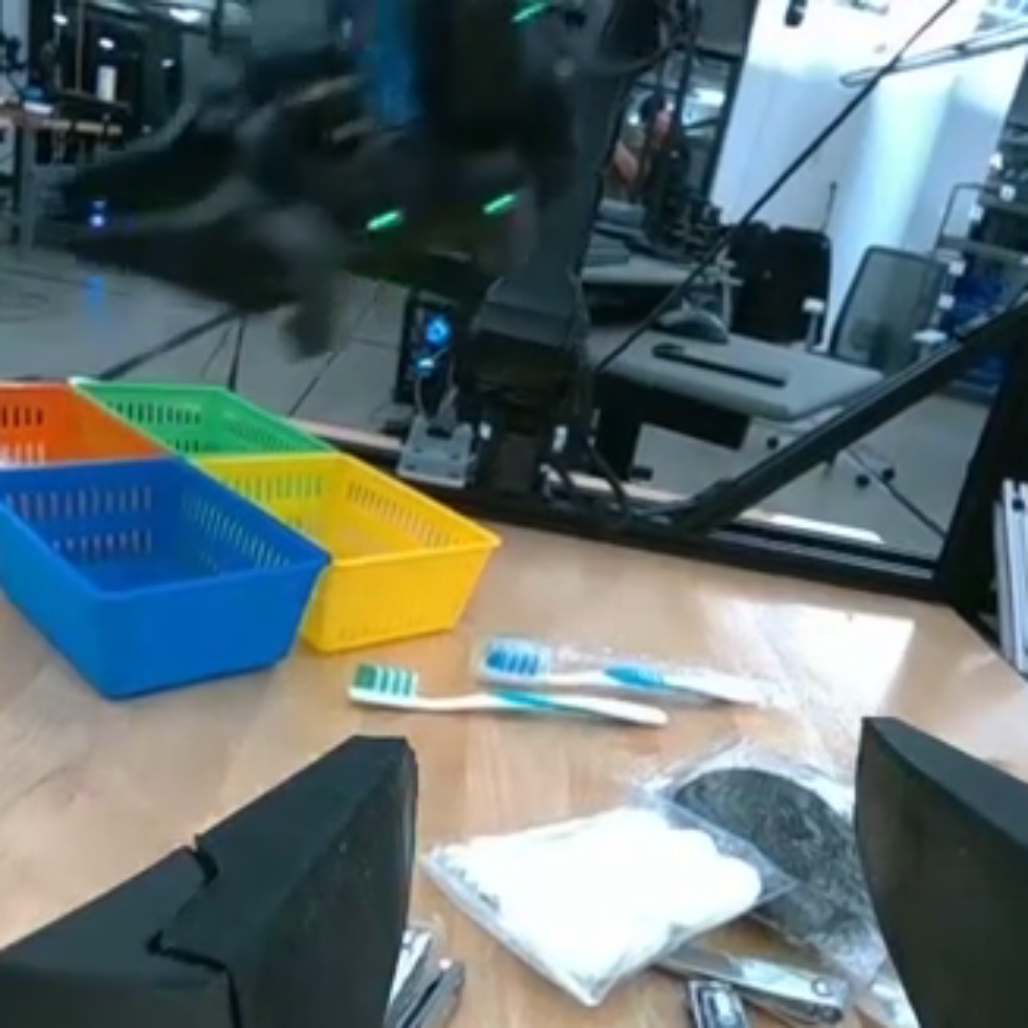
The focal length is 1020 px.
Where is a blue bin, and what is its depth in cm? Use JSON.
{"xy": [161, 611], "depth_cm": 42.1}
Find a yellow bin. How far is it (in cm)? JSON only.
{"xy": [356, 498], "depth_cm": 63.4}
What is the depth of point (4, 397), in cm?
62.7
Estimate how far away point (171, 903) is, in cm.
6.6
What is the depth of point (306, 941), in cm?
7.1
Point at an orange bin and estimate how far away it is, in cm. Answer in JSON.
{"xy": [48, 425], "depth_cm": 65.0}
